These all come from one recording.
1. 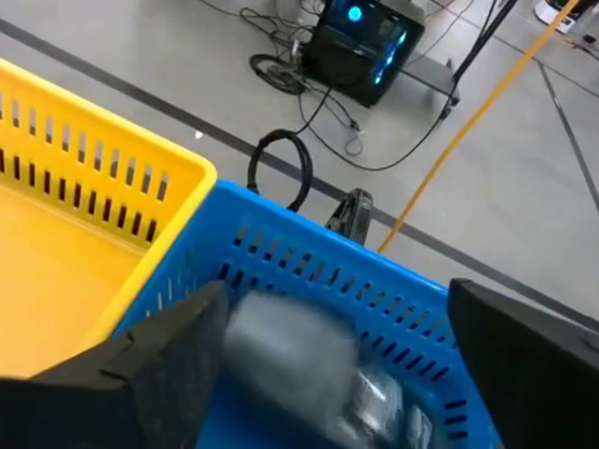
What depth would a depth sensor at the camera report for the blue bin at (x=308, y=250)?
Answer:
6.4 inches
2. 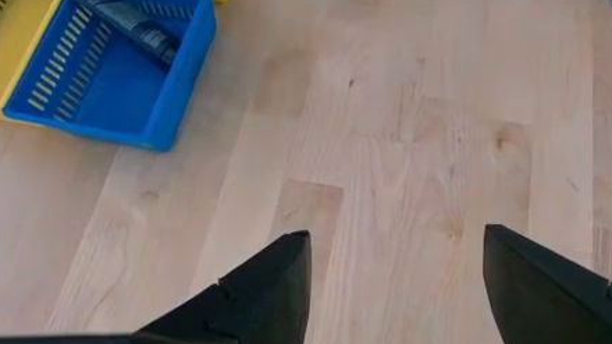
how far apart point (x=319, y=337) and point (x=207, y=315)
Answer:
10.3 inches
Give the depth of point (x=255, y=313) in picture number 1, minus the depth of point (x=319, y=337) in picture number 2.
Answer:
-6.5 inches
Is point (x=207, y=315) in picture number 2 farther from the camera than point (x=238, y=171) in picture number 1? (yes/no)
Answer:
no
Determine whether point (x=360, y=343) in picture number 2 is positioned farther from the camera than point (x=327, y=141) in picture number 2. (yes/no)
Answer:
no
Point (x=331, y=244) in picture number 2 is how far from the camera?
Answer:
13.1 inches
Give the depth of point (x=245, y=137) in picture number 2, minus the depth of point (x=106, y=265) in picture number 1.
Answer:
7.9 inches
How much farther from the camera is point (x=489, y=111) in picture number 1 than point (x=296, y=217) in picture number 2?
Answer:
94.1 inches
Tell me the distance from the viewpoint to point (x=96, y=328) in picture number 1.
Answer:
4.0 inches
